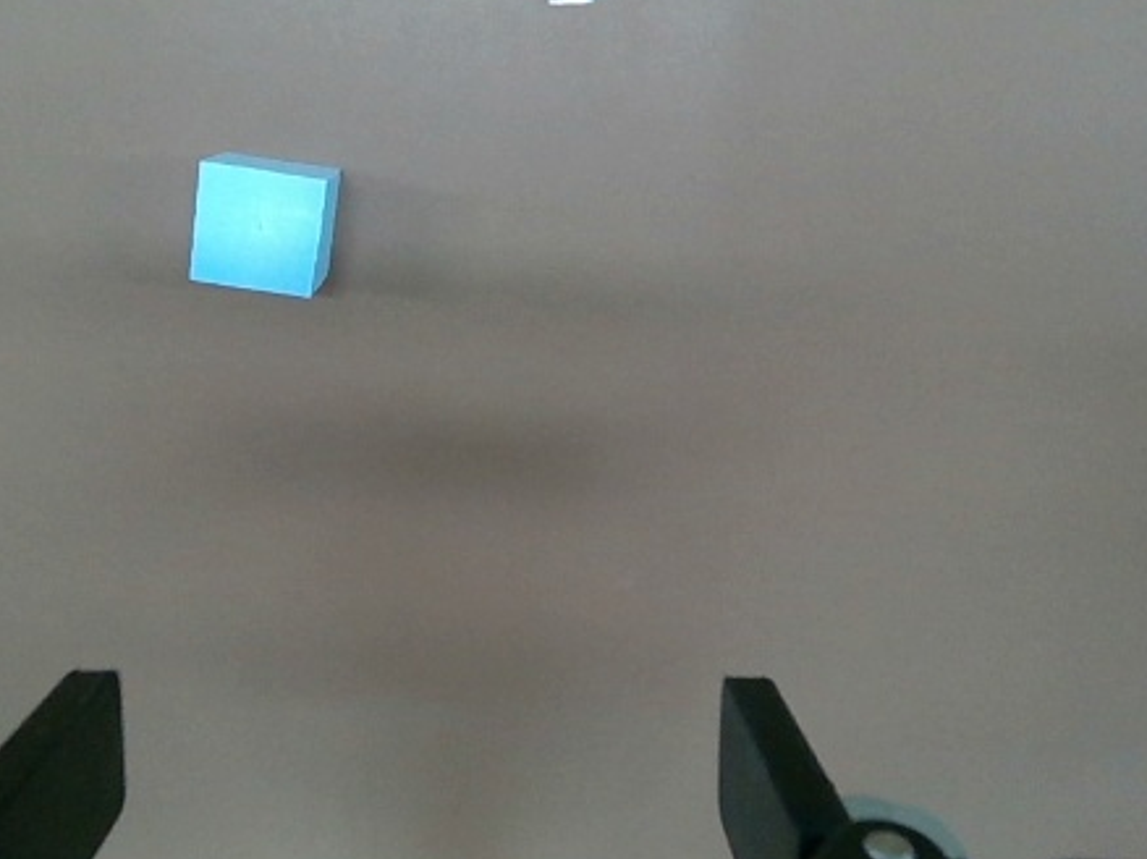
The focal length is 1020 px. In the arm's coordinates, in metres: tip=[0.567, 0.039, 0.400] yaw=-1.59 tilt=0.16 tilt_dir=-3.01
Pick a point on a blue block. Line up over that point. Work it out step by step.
Blue block: at (263, 234)
Going straight down, the gripper lands at: (452, 242)
Offset right in the image: about -0.091 m
Offset up in the image: about 0.017 m
Image right, in the arm's axes = (cos(yaw), sin(yaw)) = (cos(-1.59), sin(-1.59)) = (-0.019, -1.000)
Image up, in the arm's axes = (-sin(yaw), cos(yaw)) = (1.000, -0.019)
Move = offset right * image right + offset up * image up = -0.091 * (-0.019, -1.000) + 0.017 * (1.000, -0.019) = (0.019, 0.091) m
Target = tip + move = (0.567, 0.039) + (0.019, 0.091) = (0.586, 0.130) m
Length of the move = sqrt(0.019^2 + 0.091^2) = 0.093 m
Lined up before the move (within 0.02 m)? 0.093 >= 0.02, so no
